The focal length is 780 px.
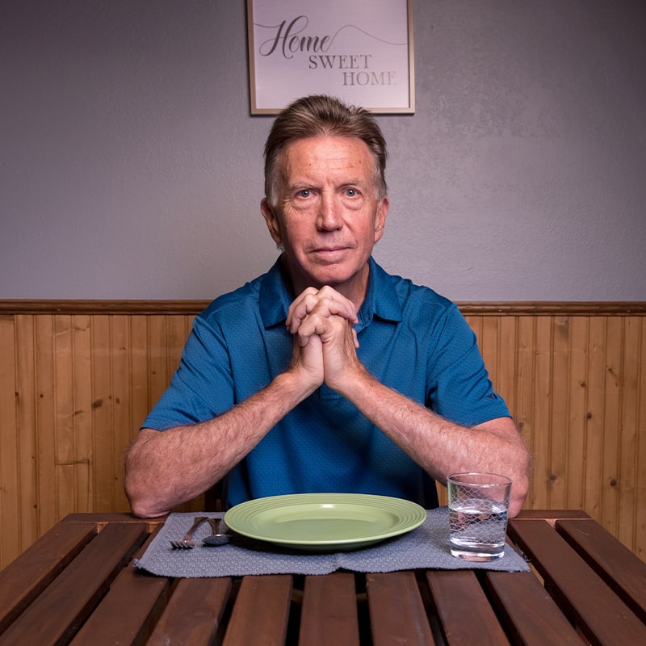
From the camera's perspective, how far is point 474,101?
260 cm

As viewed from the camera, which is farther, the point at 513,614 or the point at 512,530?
the point at 512,530

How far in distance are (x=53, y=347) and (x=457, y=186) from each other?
1.47 metres

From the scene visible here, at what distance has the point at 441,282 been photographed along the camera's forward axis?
265cm

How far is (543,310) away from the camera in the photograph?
2.64 meters

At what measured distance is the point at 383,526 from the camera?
1.12 metres

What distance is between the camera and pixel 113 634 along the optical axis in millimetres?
810

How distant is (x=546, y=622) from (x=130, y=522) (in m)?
0.69

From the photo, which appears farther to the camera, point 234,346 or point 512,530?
point 234,346

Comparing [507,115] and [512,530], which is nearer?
[512,530]

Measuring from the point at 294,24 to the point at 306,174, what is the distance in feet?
3.68

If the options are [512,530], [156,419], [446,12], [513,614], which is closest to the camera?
[513,614]

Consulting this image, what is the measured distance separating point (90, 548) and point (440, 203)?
1.84 m

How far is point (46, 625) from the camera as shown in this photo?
83 cm

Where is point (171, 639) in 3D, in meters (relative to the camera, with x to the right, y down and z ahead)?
(-0.15, 0.32, 0.80)

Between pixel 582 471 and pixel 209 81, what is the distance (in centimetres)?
184

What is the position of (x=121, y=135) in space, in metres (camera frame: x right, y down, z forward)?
(-0.67, -0.62, 2.60)

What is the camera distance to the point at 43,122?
8.52ft

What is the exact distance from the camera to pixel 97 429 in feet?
8.75

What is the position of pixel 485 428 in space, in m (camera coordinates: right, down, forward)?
(0.31, 0.20, 1.51)

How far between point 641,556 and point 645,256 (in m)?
1.04

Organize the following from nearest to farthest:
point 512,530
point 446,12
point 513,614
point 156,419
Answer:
point 513,614
point 512,530
point 156,419
point 446,12

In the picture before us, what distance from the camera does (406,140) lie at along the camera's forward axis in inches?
103
